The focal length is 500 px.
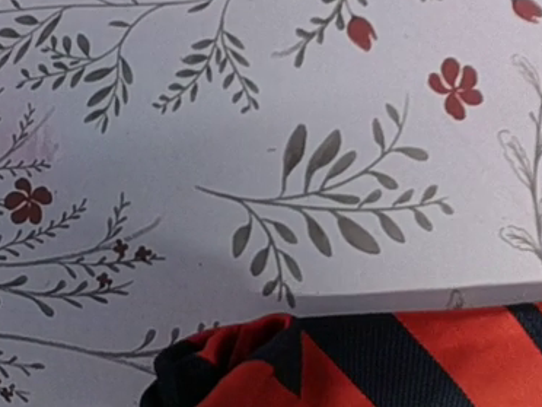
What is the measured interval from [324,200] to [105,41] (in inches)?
3.05

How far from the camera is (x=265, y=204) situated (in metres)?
0.131

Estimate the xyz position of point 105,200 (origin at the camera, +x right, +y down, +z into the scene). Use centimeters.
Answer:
(-4.5, -0.1, 13.1)

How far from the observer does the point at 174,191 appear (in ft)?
0.431

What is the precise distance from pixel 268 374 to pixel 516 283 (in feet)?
0.265

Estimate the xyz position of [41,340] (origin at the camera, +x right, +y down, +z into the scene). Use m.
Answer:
(-0.065, 0.040, 0.129)

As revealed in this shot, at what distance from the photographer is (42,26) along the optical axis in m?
0.135

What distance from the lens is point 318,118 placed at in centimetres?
13.3

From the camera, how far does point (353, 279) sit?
5.12 inches

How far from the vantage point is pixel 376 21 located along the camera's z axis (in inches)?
5.30

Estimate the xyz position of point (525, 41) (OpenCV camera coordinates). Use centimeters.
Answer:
(7.9, -4.8, 13.4)

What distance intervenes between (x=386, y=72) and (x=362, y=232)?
4.5 cm

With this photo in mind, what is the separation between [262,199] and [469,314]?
2.49 inches

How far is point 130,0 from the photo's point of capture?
0.443ft

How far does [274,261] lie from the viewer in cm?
13.0

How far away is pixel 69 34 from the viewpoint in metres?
0.135

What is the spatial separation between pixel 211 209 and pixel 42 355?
0.215 feet

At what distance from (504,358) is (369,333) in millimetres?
39
